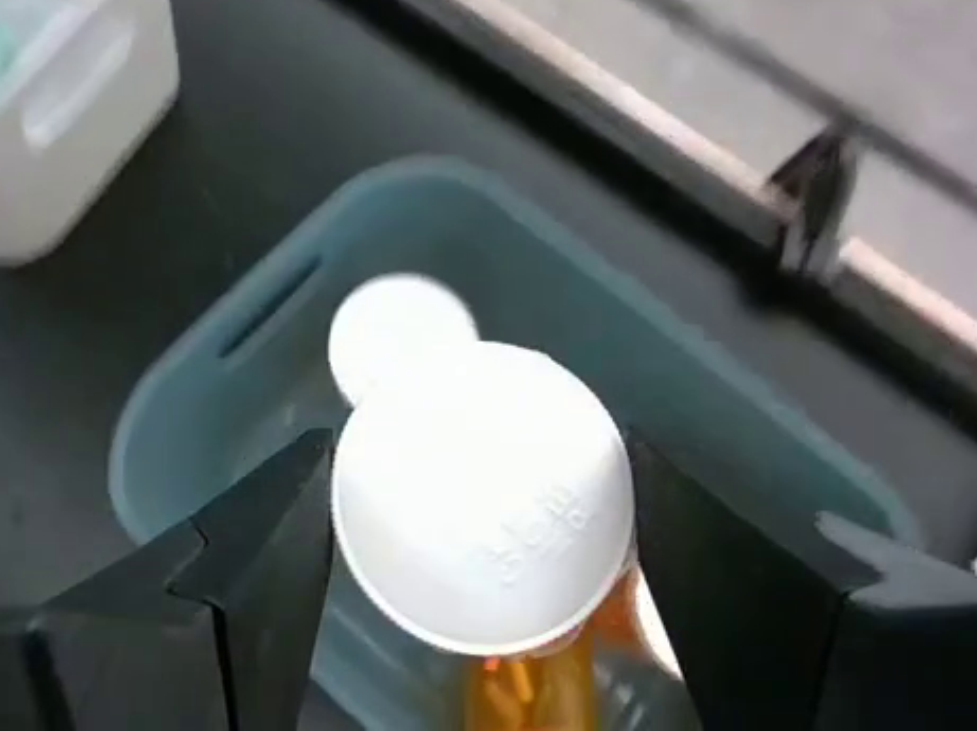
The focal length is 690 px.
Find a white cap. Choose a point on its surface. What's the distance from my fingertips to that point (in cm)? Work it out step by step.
Where the fingertips would meet: at (495, 461), depth ≈ 10.9 cm
White cap: at (482, 467), depth ≈ 9.7 cm
Forward = object depth - fingertip depth = 9.7 - 10.9 = -1.2 cm
Right of the fingertips ≈ -0.3 cm
Down from the fingertips ≈ -0.1 cm
Total distance = sqrt(forward^2 + right^2 + down^2) = sqrt((-1.2)^2 + (-0.3)^2 + (-0.1)^2) = 1.2 cm
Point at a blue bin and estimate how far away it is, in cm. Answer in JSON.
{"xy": [236, 390], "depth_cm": 22.6}
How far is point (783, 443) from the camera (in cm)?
20.9
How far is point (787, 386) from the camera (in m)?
0.290
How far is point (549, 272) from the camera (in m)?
0.226
